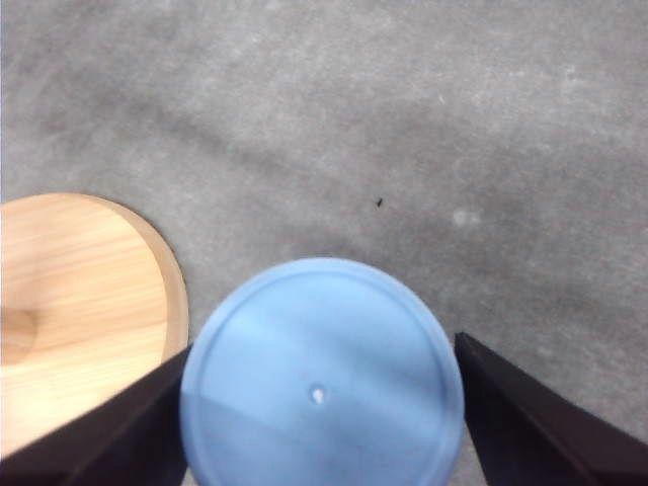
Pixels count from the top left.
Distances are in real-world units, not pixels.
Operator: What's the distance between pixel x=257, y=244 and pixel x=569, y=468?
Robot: Estimated: 16.7 cm.
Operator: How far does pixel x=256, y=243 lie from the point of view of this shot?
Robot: Approximately 21.9 cm.
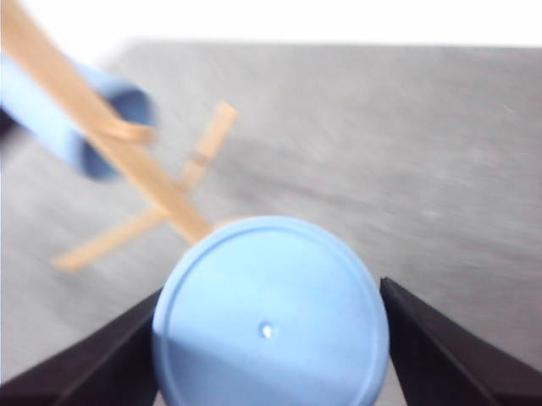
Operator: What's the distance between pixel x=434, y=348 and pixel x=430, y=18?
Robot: Estimated: 55.5 cm.
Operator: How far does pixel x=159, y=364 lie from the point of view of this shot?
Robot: Approximately 9.0 cm.
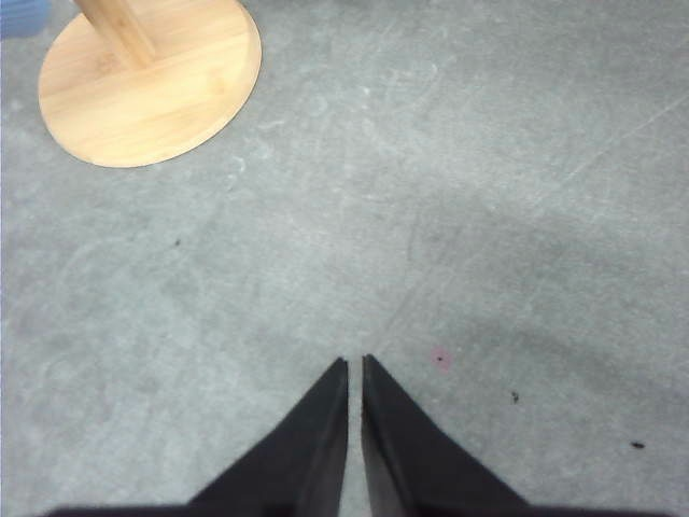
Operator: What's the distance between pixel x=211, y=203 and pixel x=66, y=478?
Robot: Estimated: 15.6 cm.
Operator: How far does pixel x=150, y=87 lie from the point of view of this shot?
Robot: Approximately 30.7 cm.
